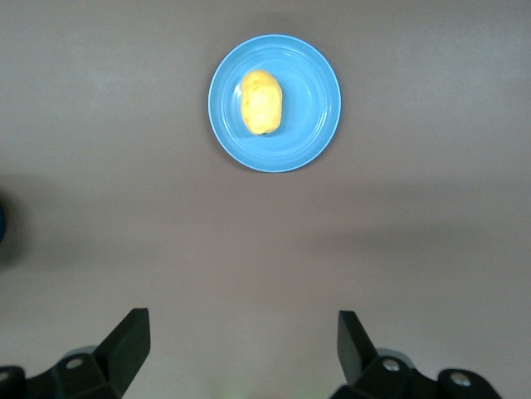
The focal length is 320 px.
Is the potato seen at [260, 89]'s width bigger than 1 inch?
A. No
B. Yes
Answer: B
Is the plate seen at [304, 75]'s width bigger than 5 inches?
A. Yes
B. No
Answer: A
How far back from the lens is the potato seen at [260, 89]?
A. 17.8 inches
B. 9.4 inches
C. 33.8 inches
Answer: A
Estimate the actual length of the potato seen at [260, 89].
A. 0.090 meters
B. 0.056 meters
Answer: A
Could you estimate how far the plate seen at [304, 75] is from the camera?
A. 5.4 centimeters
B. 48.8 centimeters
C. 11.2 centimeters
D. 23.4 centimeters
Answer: B
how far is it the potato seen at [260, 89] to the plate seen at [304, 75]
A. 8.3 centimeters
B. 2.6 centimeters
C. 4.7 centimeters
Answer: A
